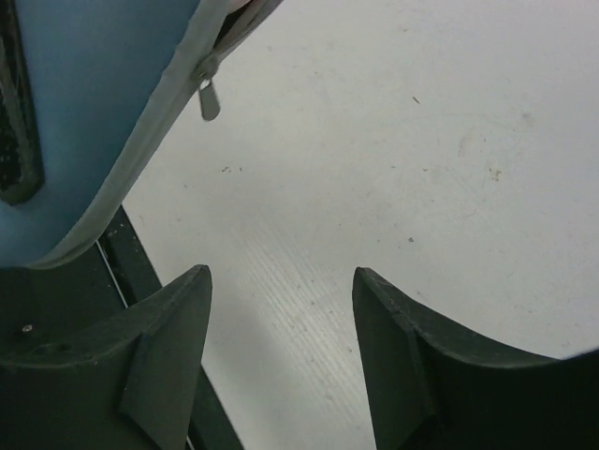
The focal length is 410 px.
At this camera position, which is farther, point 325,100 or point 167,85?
point 325,100

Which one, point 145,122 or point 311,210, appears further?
point 311,210

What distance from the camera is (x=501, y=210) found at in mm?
412

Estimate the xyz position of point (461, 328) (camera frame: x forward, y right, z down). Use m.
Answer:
(0.090, 0.036, 0.023)

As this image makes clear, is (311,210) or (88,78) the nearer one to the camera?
(88,78)

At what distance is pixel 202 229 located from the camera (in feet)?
1.280

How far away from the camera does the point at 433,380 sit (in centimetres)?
6.9

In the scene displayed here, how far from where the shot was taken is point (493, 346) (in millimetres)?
80

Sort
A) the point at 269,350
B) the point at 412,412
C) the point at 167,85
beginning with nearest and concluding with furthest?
the point at 412,412
the point at 167,85
the point at 269,350

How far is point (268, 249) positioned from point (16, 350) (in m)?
0.228

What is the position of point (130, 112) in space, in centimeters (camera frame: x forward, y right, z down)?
(10.5, -4.5, -2.9)

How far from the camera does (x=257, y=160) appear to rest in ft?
1.410

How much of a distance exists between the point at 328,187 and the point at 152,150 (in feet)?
1.006

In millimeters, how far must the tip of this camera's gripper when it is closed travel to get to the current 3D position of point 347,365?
217

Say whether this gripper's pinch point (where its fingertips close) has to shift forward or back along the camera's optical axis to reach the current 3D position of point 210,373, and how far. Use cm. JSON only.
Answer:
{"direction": "forward", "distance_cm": 18.1}

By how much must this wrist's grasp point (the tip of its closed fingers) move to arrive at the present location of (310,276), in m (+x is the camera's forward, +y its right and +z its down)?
(0.223, 0.017, 0.028)

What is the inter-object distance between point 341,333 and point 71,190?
0.274 meters

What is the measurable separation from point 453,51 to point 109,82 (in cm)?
52.0

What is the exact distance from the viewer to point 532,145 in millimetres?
452

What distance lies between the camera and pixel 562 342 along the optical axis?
352 mm

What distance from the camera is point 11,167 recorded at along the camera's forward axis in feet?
0.358

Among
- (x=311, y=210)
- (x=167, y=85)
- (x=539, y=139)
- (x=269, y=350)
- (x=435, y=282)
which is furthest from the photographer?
(x=539, y=139)

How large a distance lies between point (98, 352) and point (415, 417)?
6.0cm

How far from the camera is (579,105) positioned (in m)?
0.484

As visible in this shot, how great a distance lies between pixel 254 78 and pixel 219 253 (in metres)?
0.231

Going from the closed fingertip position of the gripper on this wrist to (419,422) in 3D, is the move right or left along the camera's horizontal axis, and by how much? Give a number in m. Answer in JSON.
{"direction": "right", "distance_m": 0.029}

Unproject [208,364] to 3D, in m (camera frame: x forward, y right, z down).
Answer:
(0.334, -0.076, 0.115)
